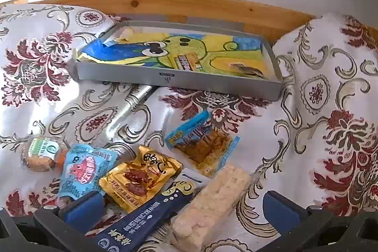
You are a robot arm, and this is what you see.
**Question:** What's the pale puffed-rice bar @ x=210, y=213's width?
(1) 5.8 centimeters (2) 8.9 centimeters (3) 2.5 centimeters (4) 3.8 centimeters
**Answer:** 4

**Question:** Which is the more faraway one, the gold packet @ x=138, y=180 or the navy stick packet @ x=144, y=219?
(1) the gold packet (2) the navy stick packet
**Answer:** 1

